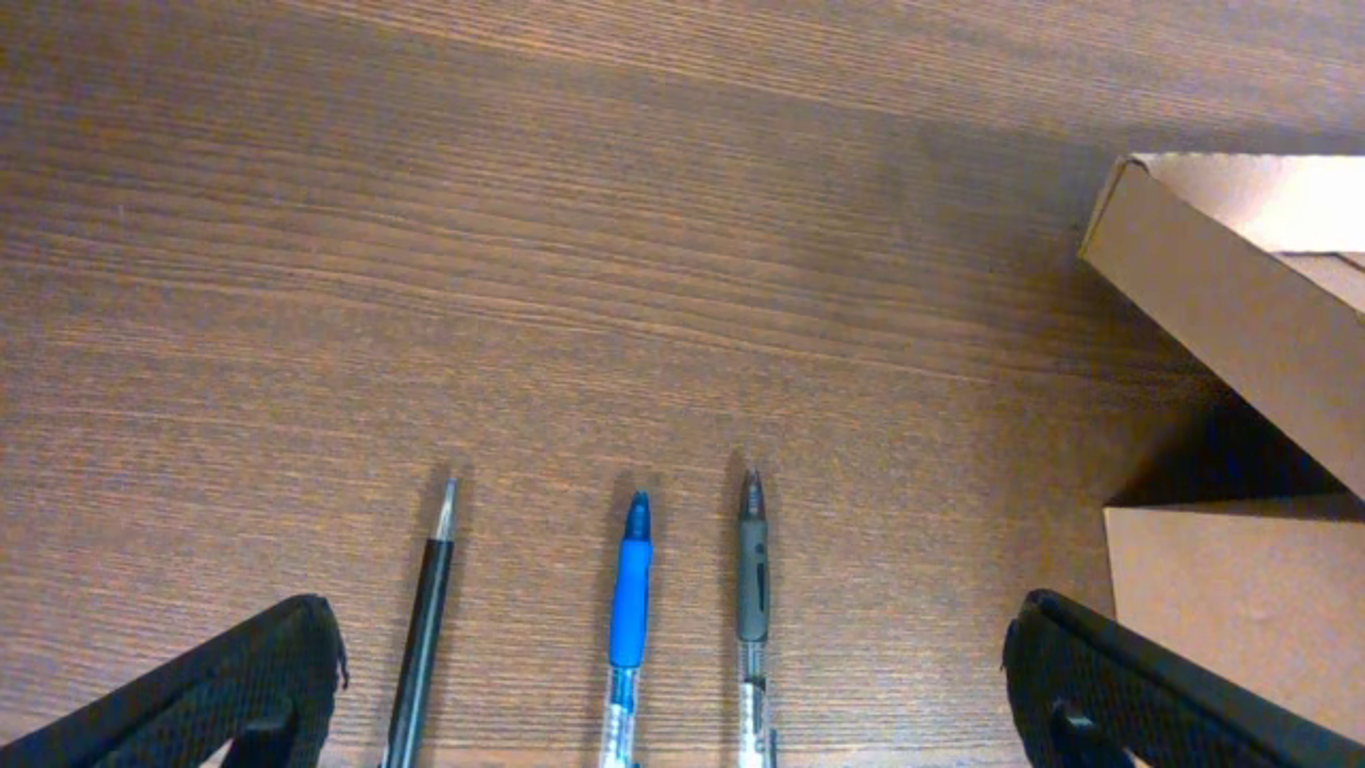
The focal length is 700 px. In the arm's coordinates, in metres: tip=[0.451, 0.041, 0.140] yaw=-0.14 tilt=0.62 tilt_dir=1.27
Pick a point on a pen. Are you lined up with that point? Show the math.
Pen: at (636, 551)
Going straight down, the gripper lands at: (633, 550)
Error right in the image: about 0.000 m
Error up in the image: about 0.000 m
Image right, in the arm's axes = (cos(yaw), sin(yaw)) = (cos(-0.14), sin(-0.14)) = (0.990, -0.140)
Image up, in the arm's axes = (-sin(yaw), cos(yaw)) = (0.140, 0.990)
Move = error right * image right + error up * image up = 0.000 * (0.990, -0.140) + 0.000 * (0.140, 0.990) = (0.000, 0.000) m
New position = tip + move = (0.451, 0.041) + (0.000, 0.000) = (0.451, 0.041) m
Distance to move = sqrt(0.000^2 + 0.000^2) = 0.000 m
Lined up (within 0.02 m)? 0.000 < 0.02, so yes
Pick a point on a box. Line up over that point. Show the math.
Box: at (1225, 237)
Going straight down, the gripper lands at: (633, 550)
Error right in the image: about 0.176 m
Error up in the image: about 0.098 m
Image right, in the arm's axes = (cos(yaw), sin(yaw)) = (cos(-0.14), sin(-0.14)) = (0.990, -0.140)
Image up, in the arm's axes = (-sin(yaw), cos(yaw)) = (0.140, 0.990)
Move = error right * image right + error up * image up = 0.176 * (0.990, -0.140) + 0.098 * (0.140, 0.990) = (0.188, 0.072) m
New position = tip + move = (0.451, 0.041) + (0.188, 0.072) = (0.639, 0.113) m
Distance to move = sqrt(0.188^2 + 0.072^2) = 0.201 m
Lined up before moving (within 0.02 m)? 0.201 >= 0.02, so no
